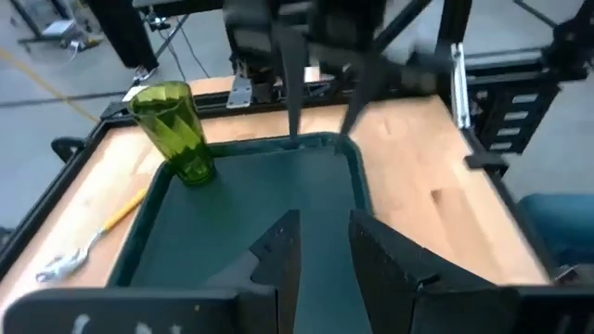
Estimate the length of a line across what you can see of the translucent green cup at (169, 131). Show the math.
Real span: about 16.8 cm
Opposite edges: (155, 85), (187, 184)
Apparent span = sqrt((187 - 155)^2 + (184 - 85)^2) = 104 px
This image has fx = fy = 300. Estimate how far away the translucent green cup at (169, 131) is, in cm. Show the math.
Depth = focal length * real span / apparent span = 300 * 16.8 / 104 = 48.5 cm
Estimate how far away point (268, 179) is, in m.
0.509
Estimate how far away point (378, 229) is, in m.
0.083
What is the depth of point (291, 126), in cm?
23.7
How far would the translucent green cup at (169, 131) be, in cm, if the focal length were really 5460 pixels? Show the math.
Depth = focal length * real span / apparent span = 5460 * 16.8 / 104 = 882.0 cm
